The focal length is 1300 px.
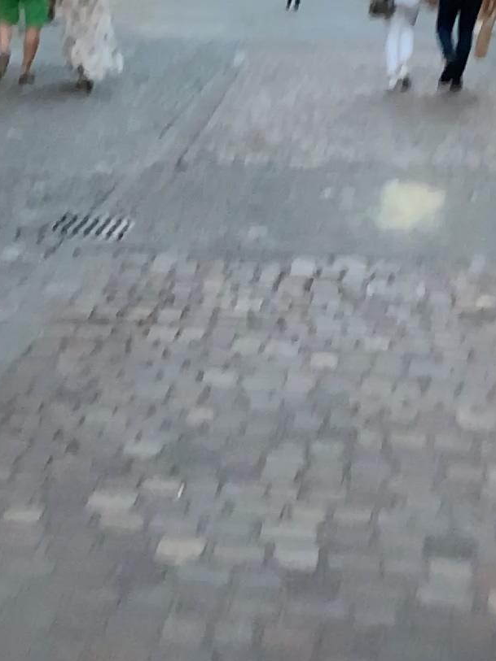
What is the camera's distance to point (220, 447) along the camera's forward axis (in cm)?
342

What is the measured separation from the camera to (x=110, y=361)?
161 inches

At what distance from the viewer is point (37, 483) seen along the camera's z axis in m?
3.16

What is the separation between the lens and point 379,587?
2.77m

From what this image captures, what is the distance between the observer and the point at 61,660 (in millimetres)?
2399

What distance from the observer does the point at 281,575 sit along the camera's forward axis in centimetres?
277
